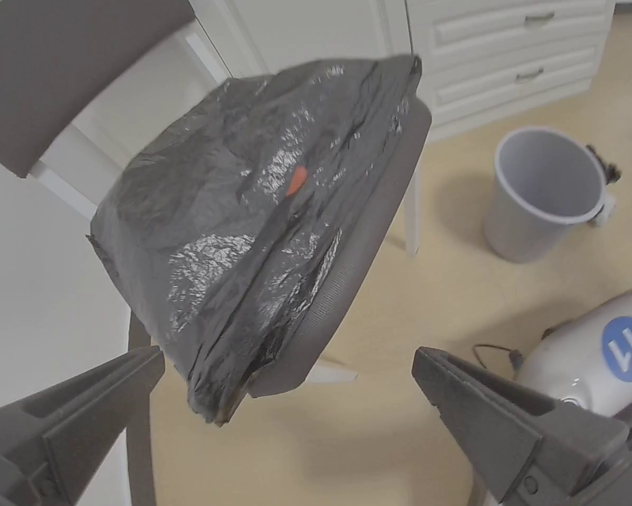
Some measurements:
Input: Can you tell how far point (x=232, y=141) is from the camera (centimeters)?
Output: 32.0cm
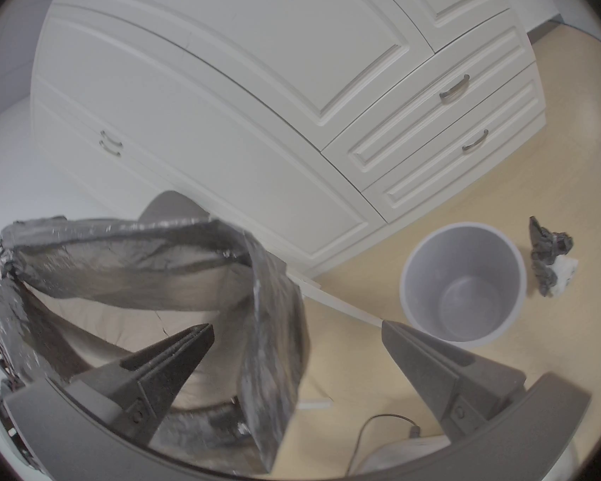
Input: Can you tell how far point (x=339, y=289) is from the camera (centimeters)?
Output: 77.4cm
